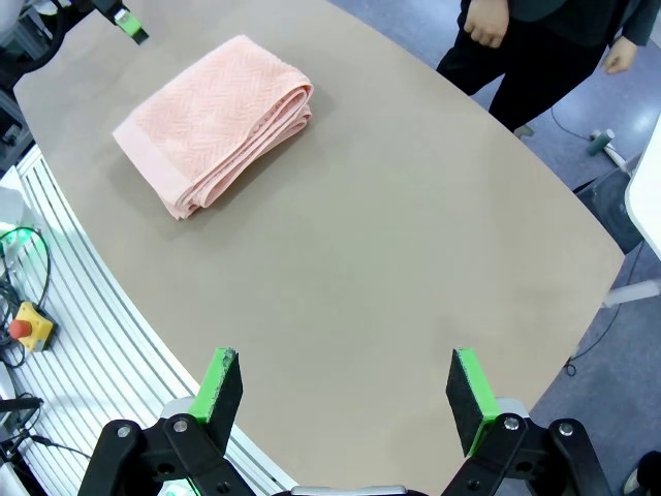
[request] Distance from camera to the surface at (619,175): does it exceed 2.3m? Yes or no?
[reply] no
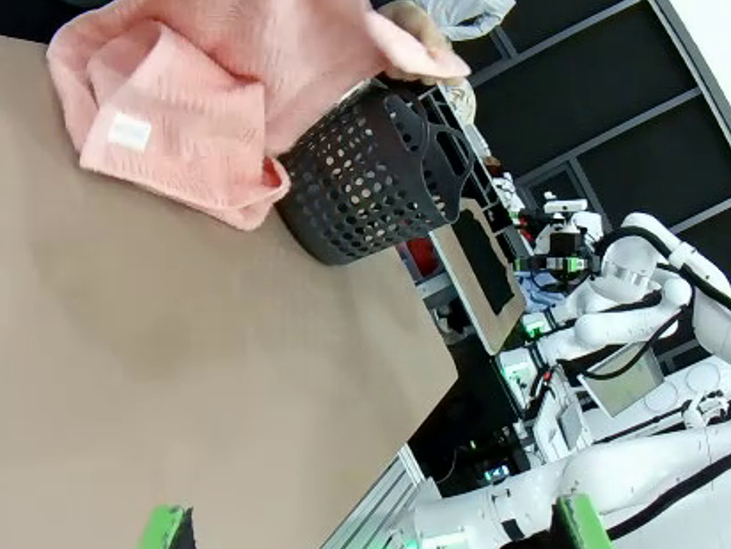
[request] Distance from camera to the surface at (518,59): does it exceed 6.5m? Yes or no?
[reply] no
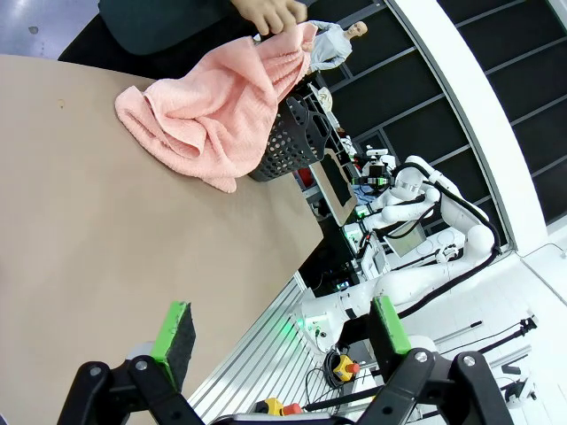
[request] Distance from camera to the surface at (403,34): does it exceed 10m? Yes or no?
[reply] no
